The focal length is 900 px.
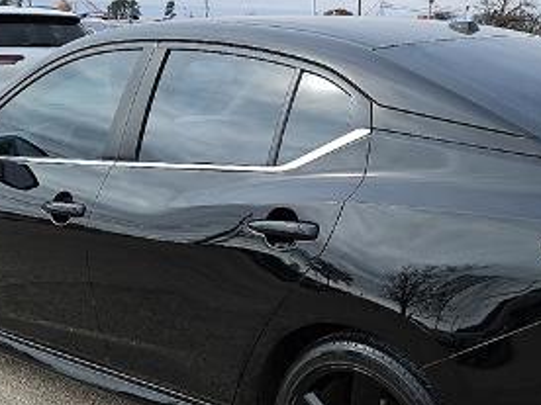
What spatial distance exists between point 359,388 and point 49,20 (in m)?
9.95

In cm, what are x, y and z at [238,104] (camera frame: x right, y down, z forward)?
(-10, -31, 299)

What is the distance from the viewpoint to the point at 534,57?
3023 mm

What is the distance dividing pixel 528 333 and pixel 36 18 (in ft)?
33.9

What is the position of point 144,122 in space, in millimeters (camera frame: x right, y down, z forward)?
(-428, -270, 3233)

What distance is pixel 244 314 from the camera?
2757 millimetres

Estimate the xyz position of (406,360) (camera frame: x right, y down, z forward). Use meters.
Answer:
(0.36, 0.42, 2.35)

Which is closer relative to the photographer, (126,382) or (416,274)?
(416,274)

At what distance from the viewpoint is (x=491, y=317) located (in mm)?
2139

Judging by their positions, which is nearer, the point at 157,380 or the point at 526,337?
the point at 526,337

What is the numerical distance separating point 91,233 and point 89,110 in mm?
503

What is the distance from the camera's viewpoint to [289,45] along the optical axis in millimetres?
2928

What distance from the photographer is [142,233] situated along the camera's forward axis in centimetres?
306

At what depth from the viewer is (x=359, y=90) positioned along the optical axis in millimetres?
2667

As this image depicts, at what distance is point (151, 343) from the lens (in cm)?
313

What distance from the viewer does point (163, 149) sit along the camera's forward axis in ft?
10.3

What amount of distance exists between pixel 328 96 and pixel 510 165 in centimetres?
67

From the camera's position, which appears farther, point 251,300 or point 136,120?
point 136,120

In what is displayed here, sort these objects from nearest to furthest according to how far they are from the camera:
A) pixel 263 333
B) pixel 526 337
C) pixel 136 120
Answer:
pixel 526 337
pixel 263 333
pixel 136 120

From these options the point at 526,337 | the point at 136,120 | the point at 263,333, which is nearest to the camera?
the point at 526,337

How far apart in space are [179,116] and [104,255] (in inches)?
21.5

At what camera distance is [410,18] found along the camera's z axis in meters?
3.47

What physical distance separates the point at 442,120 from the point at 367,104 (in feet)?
0.83
